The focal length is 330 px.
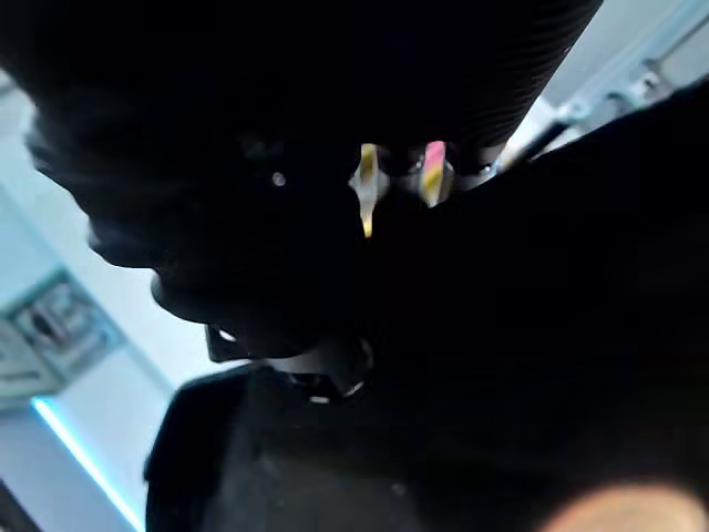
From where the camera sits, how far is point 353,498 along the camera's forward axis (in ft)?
0.39

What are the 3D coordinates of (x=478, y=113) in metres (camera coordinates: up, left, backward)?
(0.039, -0.031, -0.079)

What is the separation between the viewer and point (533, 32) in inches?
2.46

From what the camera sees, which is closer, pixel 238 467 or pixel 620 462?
pixel 620 462

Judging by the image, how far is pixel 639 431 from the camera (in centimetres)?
8.2

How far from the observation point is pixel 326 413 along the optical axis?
12.2cm

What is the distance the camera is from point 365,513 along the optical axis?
119 mm

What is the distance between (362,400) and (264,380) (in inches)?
1.93

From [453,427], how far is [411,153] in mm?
89

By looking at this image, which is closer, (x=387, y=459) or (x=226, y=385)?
(x=387, y=459)

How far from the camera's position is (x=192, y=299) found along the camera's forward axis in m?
0.07

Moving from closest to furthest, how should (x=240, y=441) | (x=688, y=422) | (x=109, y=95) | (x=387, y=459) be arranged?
(x=109, y=95)
(x=688, y=422)
(x=387, y=459)
(x=240, y=441)

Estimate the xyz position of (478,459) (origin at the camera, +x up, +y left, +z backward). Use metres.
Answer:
(-0.057, -0.042, -0.108)

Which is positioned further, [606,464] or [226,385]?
[226,385]

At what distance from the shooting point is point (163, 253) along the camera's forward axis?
0.07 m

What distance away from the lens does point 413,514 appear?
0.376 feet

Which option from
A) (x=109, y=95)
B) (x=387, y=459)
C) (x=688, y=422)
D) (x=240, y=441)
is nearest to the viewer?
(x=109, y=95)

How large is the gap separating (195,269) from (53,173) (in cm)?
2.7

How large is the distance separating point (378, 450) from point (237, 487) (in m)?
0.09

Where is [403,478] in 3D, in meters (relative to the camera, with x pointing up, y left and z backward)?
(-0.065, -0.019, -0.110)

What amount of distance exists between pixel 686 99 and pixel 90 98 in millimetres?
120

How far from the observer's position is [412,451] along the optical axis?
10.8 cm

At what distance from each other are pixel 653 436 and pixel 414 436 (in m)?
0.06
